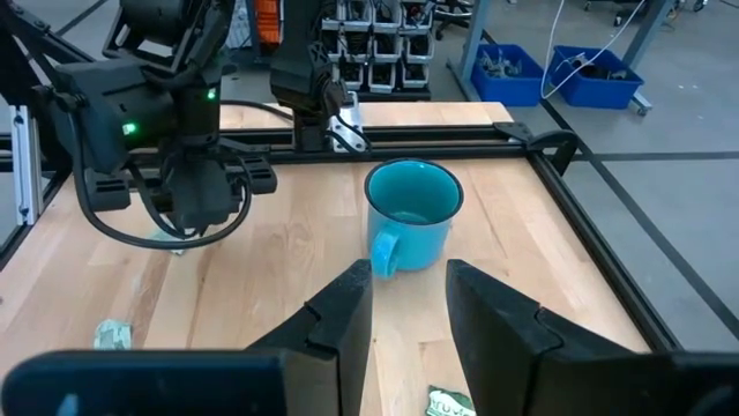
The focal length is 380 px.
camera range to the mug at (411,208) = 484 millimetres
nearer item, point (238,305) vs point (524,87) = Point (238,305)
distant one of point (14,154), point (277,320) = Point (14,154)
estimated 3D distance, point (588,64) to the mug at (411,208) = 2812 millimetres
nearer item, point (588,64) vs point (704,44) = Point (588,64)
